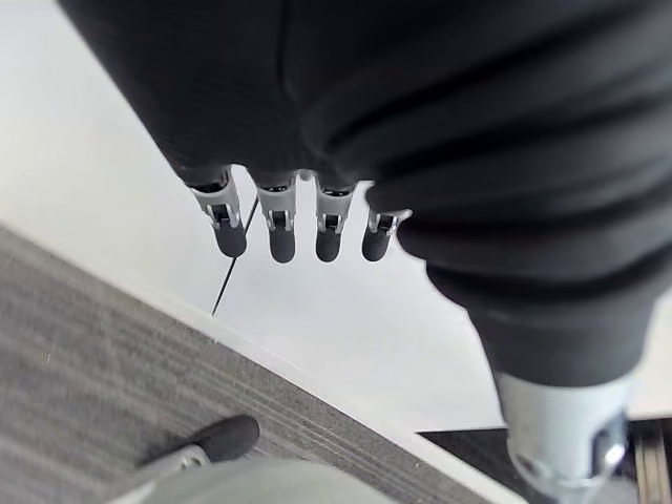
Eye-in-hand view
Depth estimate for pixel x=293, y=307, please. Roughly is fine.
About 0.46 meters.
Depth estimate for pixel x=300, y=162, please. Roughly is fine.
About 0.09 meters.
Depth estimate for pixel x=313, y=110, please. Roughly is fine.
About 0.06 meters.
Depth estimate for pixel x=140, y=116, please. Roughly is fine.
About 0.08 meters.
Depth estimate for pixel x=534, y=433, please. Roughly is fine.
About 0.09 meters.
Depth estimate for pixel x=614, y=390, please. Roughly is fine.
About 0.08 meters.
